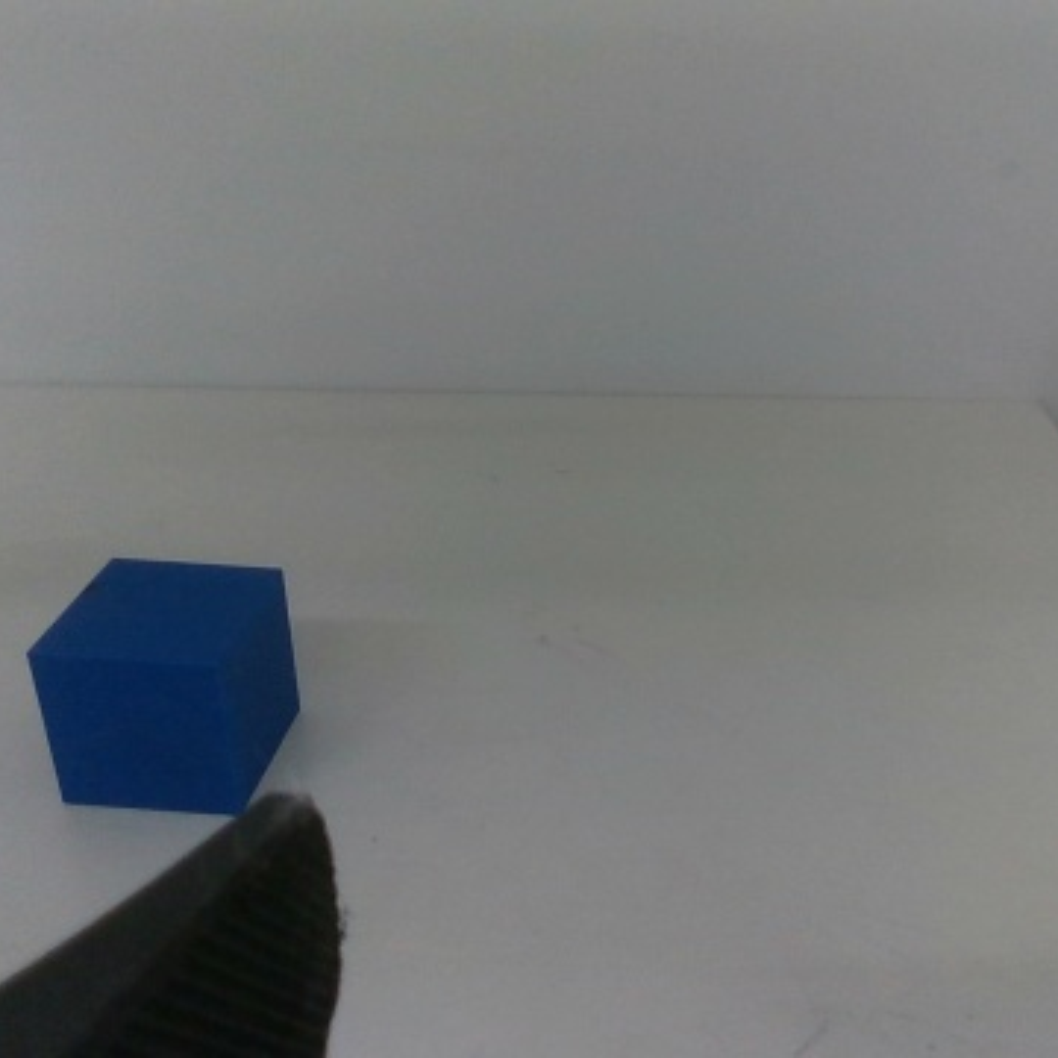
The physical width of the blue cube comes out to 7.4 cm.
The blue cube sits 34.9 cm from the camera.
